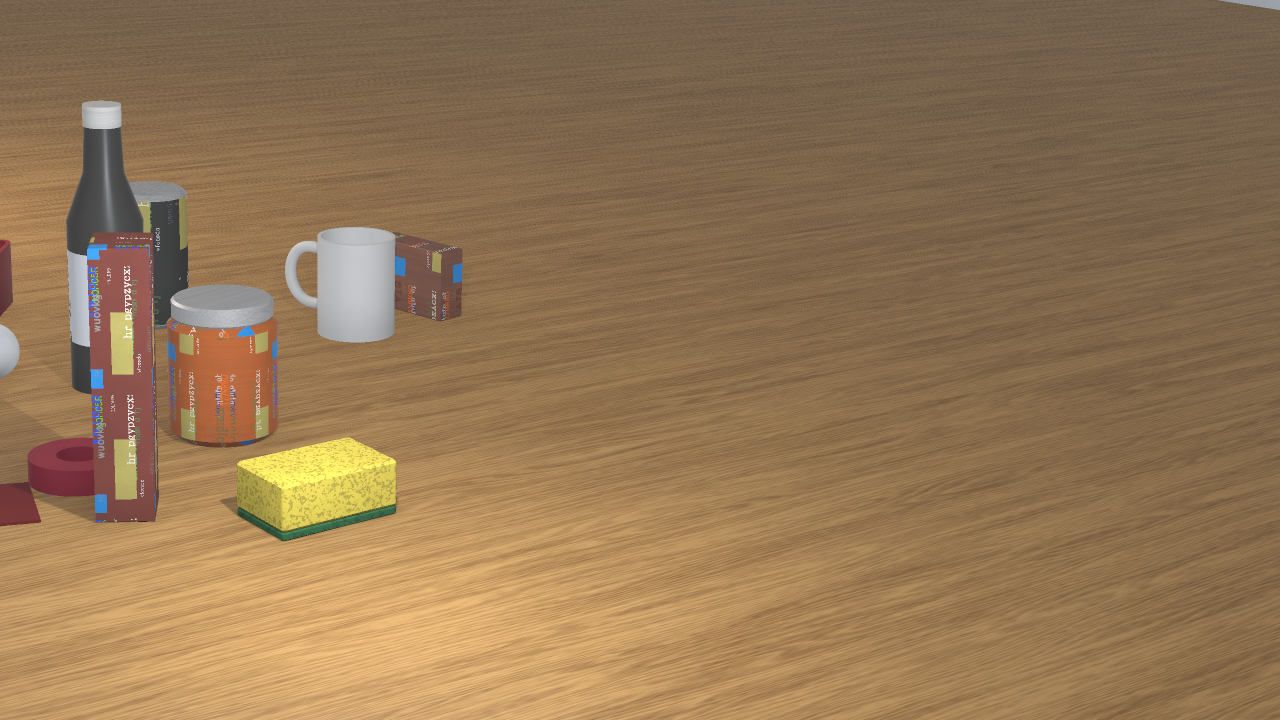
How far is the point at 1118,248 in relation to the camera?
2.350 meters

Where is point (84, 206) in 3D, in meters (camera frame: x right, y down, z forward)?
(-0.437, -0.121, 1.671)

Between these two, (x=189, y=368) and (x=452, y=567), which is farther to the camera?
(x=189, y=368)

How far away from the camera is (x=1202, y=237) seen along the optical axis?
242.0 cm

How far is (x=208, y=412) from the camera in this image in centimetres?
158.8

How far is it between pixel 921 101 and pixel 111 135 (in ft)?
5.798

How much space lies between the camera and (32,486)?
1.505 m

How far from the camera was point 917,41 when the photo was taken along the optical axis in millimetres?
3808

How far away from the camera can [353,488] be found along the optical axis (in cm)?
145.8

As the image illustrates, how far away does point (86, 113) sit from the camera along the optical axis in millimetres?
1660

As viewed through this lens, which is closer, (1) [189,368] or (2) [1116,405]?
(1) [189,368]

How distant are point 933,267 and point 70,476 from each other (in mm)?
1041

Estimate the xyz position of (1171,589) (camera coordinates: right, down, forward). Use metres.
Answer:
(0.355, 0.153, 1.420)

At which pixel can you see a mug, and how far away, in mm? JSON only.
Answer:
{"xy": [350, 283], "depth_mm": 1863}

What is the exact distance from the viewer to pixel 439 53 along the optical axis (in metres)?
3.440

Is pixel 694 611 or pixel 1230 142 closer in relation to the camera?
pixel 694 611

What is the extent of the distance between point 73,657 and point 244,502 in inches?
9.26

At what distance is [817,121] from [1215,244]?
76.4 cm

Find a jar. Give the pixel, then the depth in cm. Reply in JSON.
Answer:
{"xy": [222, 365], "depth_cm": 157.8}
